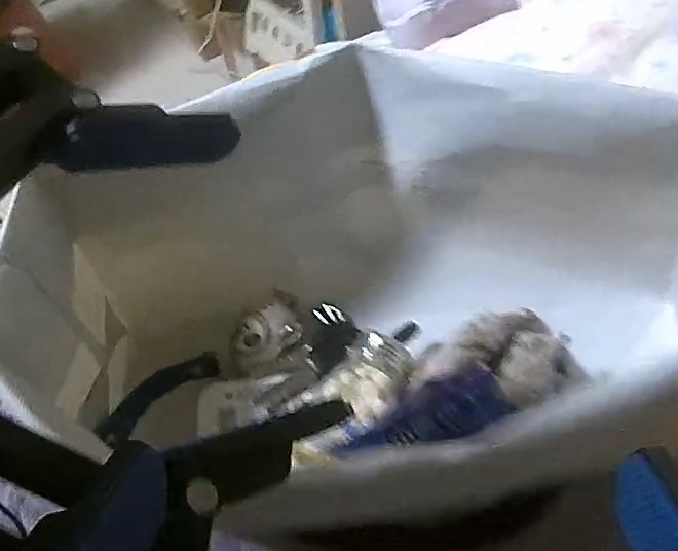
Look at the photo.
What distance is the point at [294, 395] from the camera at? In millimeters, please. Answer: 340 millimeters.
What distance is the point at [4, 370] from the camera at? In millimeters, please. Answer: 227 millimeters.
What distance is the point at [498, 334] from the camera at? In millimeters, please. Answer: 316 millimeters.
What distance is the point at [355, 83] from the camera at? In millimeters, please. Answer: 344 millimeters.
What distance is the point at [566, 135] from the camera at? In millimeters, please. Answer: 309 millimeters.
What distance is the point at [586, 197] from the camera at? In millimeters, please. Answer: 323 millimeters.
